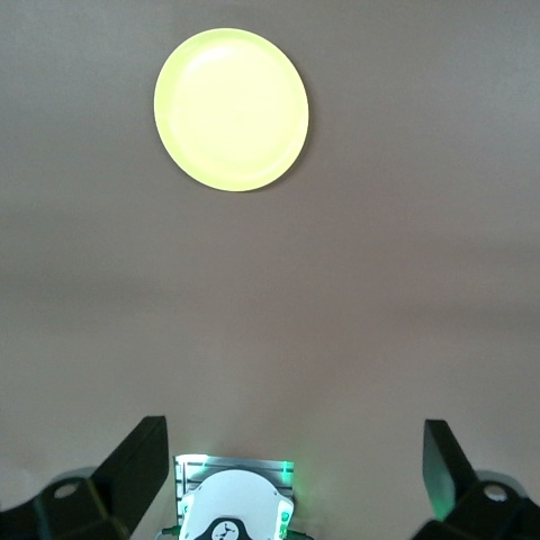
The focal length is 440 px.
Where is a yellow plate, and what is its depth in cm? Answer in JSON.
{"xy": [230, 95], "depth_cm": 52.8}
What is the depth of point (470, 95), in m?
0.53
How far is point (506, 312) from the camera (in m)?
0.63
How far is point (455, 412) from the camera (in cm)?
68.6
